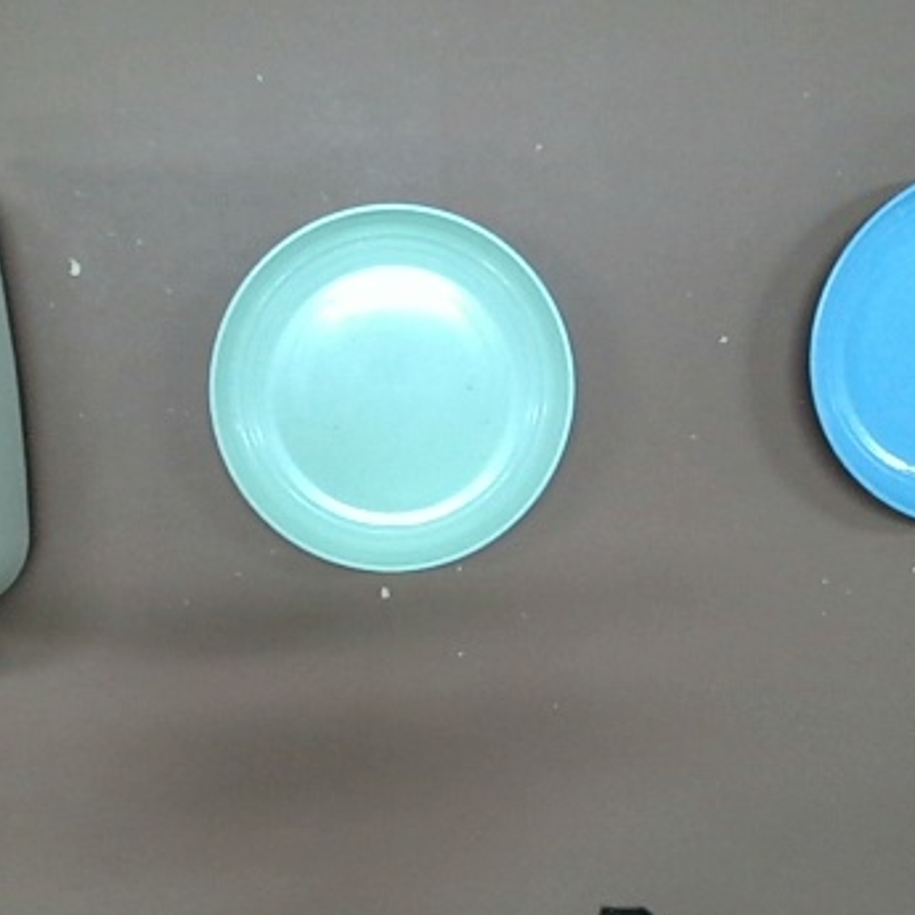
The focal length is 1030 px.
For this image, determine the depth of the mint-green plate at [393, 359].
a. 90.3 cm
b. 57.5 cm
b
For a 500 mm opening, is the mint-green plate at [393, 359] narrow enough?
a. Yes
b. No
a
